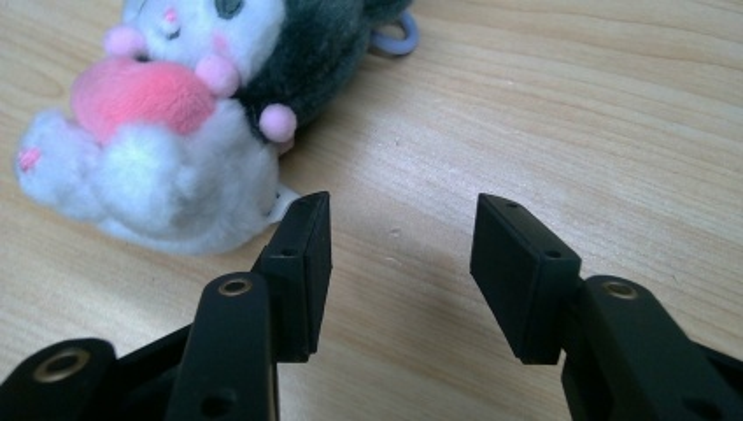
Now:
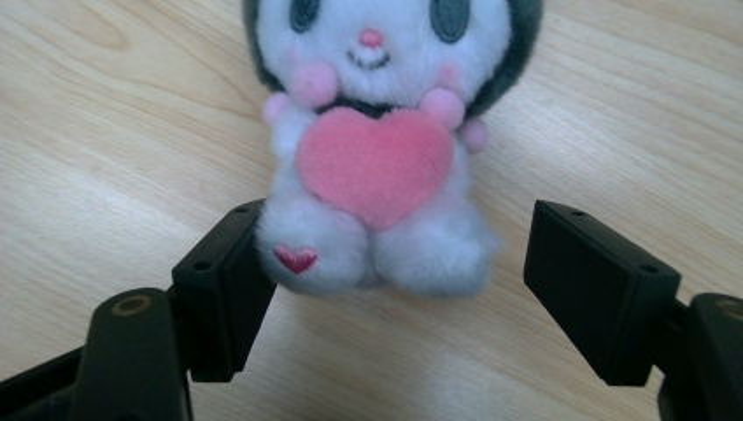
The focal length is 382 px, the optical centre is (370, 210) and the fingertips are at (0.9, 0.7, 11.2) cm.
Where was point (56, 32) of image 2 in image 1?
[5, 89]
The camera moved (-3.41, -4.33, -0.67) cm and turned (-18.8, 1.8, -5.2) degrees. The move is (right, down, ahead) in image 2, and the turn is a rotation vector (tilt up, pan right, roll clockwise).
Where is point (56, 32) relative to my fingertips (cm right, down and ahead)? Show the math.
Match in image 1: (5, 89)
Lens distortion: small
With the camera's turn undone = (5, 89) rotated by (18.8, -1.8, 5.2) degrees = (-77, -125)
Parallax in y = -125 − 32 = -157 px
Pixels from centre = -125 − 210 = -335 px
Depth = (focal length × move down − pixels from centre × move ahead) / parallax = (382 × (-4.33) − (-335) × (-0.67)) / (-157) = (-1654.06 − 224.45) / (-157) = -1878.51 / (-157) = 12.0 cm
Right of the camera = (x − centre x) × depth / focal length = (56 − 370) × 12.0 / 382 = -9.9 cm
Down from the camera = (y − centre y) × depth / focal length = (32 − 210) × 12.0 / 382 = -5.6 cm
From the fingertips = (right, down, depth) − fingertips = (-9.9, -5.6, 12.0) − (0.9, 0.7, 11.2) = (-10.8, -6.3, 0.8) cm
If I closed now, would that point be between the fingertips? no
